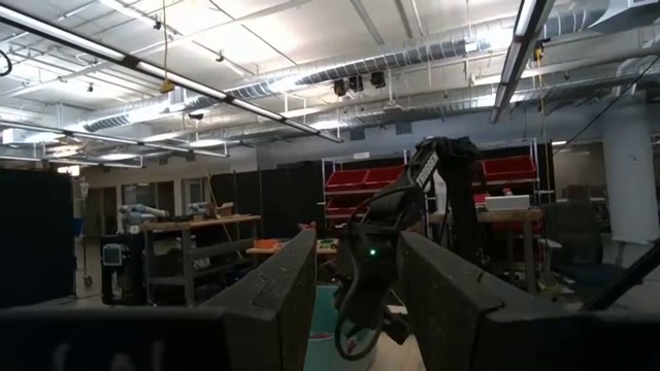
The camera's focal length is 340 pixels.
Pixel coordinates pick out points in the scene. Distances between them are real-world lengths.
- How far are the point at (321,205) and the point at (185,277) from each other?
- Around 1.79 metres.
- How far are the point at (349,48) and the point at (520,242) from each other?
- Around 2.62 metres.
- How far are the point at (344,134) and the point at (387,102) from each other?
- Around 0.84 metres.
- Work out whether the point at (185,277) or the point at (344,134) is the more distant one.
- The point at (344,134).
